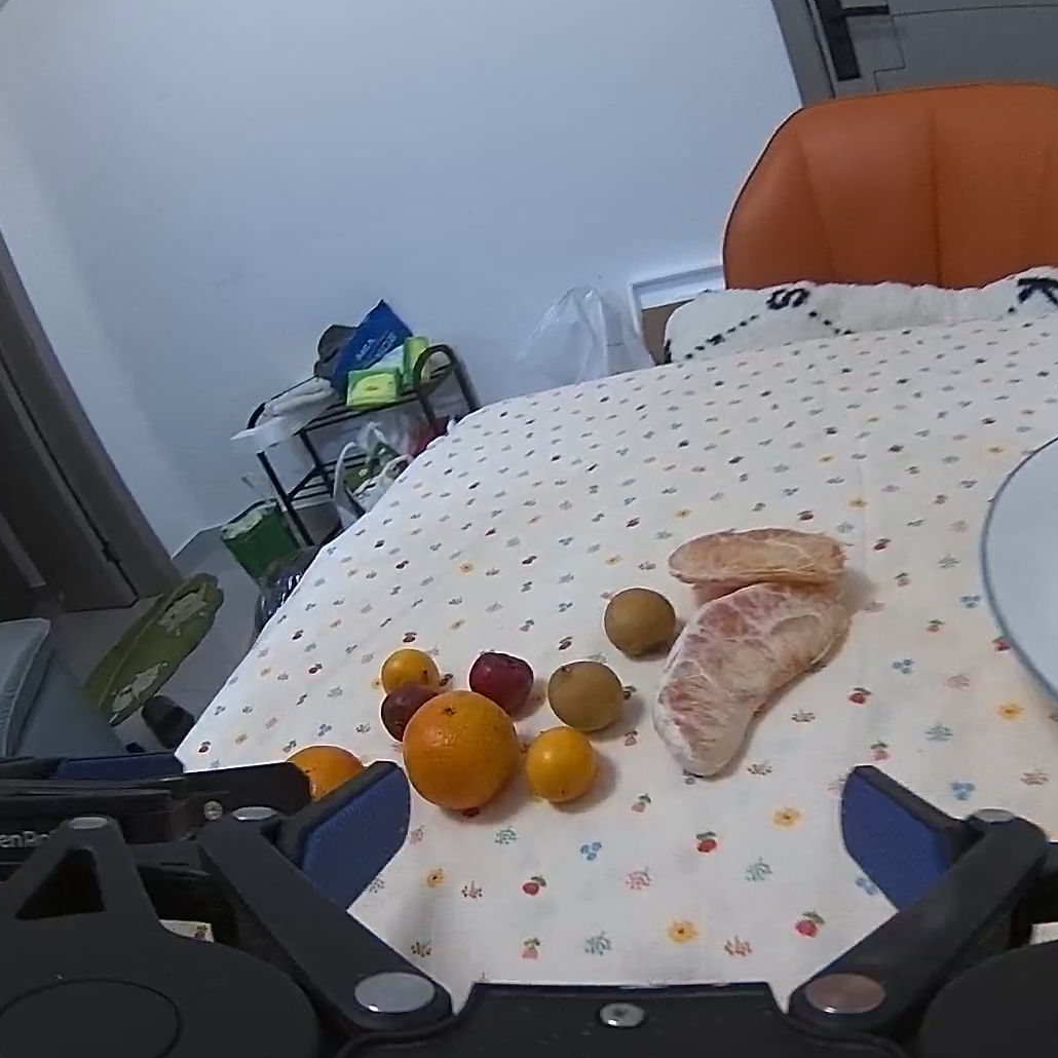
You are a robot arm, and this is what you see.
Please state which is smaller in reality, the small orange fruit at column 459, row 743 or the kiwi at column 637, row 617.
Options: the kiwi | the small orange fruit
the kiwi
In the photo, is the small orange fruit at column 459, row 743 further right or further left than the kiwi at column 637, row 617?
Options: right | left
left
